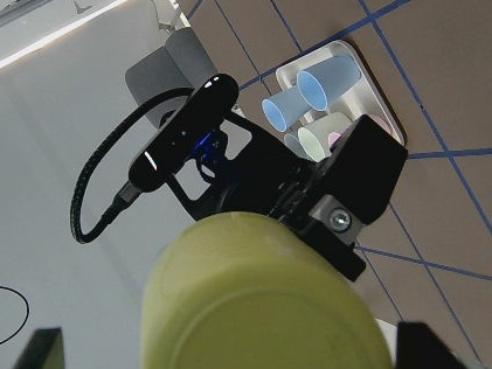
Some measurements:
Prompt: Which way and how far, horizontally and vertically, to line the fingers up with the yellow IKEA cup at (258,333)?
Response: 0.7 cm right and 0.9 cm up

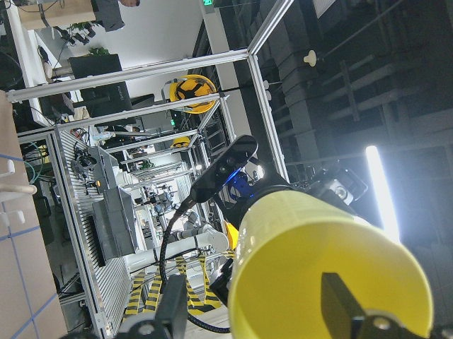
Prompt: Which way and how far, horizontally and vertically, to line the fingers up with the yellow IKEA cup at (296,238)?
Response: 2.3 cm right and 2.0 cm up

